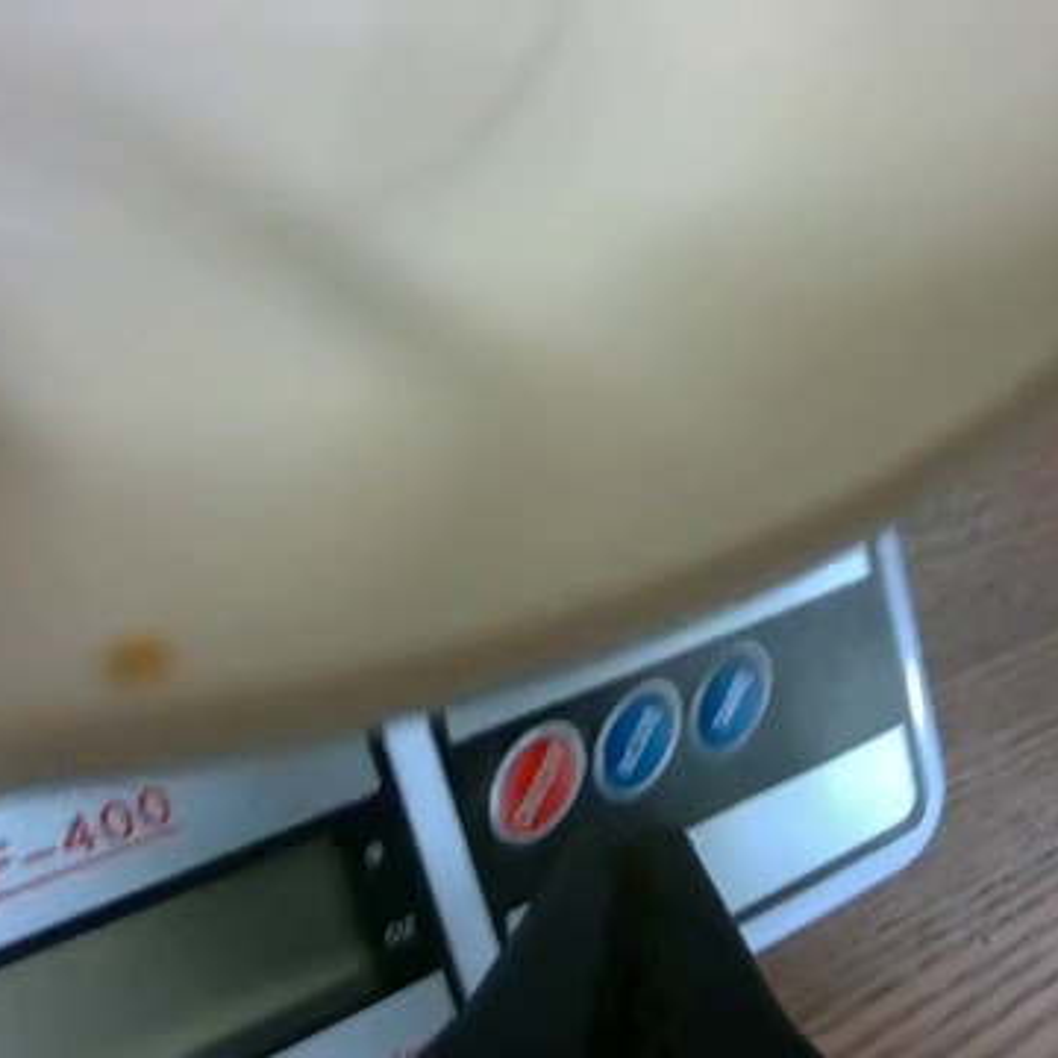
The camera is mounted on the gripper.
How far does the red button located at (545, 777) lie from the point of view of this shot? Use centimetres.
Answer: 11.9
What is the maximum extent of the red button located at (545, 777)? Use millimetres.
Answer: 16
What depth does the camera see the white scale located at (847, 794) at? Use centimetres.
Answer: 13.9
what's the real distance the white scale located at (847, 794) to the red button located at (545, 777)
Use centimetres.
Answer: 4.7
